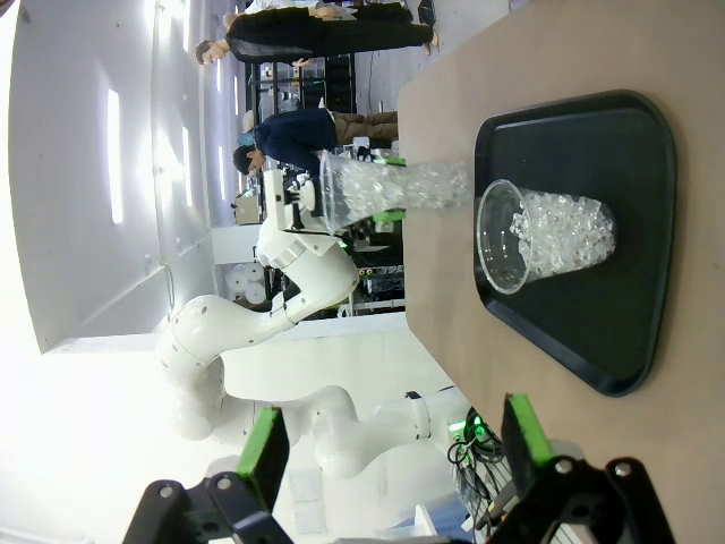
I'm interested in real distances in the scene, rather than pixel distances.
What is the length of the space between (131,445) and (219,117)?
540.2 centimetres

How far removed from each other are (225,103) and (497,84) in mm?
5838

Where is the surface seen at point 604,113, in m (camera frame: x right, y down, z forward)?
(0.239, -0.163, 0.320)

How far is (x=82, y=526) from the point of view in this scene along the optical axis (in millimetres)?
1098

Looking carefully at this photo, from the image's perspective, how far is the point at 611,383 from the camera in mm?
353

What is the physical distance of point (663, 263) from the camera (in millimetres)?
270

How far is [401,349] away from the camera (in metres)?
1.213

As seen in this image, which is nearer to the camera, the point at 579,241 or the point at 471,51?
the point at 579,241

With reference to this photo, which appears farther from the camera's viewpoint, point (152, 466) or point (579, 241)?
point (152, 466)

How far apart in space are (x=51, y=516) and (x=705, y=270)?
6.177ft

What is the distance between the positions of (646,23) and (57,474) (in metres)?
1.788

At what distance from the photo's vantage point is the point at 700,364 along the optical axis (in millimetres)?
233

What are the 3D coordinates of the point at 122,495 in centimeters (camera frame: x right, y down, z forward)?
(-77.7, 70.9, 111.1)

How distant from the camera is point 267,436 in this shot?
0.129 metres

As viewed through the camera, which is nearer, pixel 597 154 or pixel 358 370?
pixel 597 154

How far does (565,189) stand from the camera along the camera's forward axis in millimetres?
417

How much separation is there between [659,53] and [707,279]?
7.06 inches

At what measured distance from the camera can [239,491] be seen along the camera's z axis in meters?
0.099

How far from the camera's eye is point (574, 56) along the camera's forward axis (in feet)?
1.119

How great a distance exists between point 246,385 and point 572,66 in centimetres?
112.5

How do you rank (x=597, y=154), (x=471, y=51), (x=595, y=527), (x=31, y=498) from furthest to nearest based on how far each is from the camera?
(x=31, y=498) > (x=471, y=51) > (x=597, y=154) > (x=595, y=527)

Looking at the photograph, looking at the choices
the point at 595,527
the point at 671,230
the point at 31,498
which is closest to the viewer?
the point at 595,527

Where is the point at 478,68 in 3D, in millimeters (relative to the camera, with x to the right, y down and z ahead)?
(205, -355, 594)
